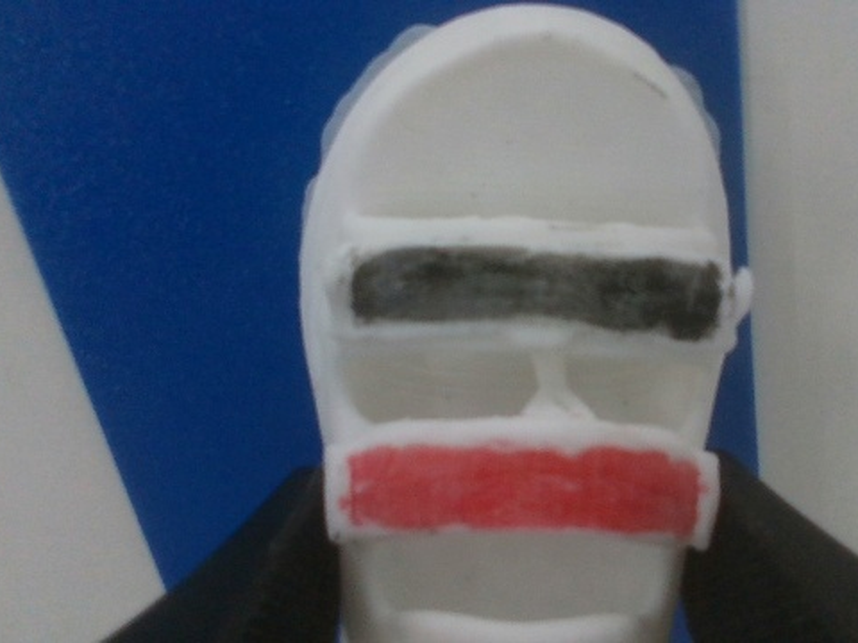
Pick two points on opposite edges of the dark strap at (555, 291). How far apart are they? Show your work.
Actual span: about 4.3 cm
Opposite edges: (351, 281), (722, 300)
Span in the image = sqrt((722 - 351)^2 + (300 - 281)^2) = 371 px
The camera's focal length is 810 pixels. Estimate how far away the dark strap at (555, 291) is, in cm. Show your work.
Distance = focal length * actual span / span in the image = 810 * 4.3 / 371 = 9.4 cm
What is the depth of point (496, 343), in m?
0.090
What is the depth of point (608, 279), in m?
0.090
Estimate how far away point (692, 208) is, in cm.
9.5
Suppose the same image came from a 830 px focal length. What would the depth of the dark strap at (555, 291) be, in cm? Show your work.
Distance = focal length * actual span / span in the image = 830 * 4.3 / 371 = 9.6 cm
